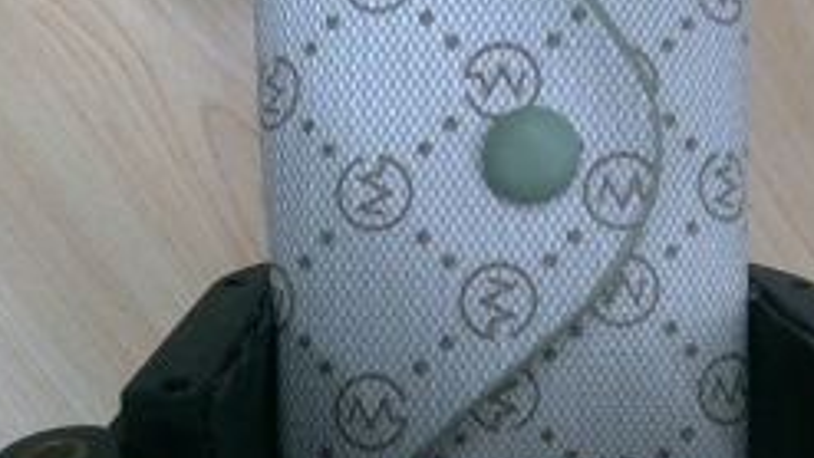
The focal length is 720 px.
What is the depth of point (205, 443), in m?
0.065
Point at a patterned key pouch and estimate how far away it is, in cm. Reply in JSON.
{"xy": [499, 149], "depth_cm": 6.9}
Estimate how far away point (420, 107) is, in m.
0.070
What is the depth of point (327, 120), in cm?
7.1
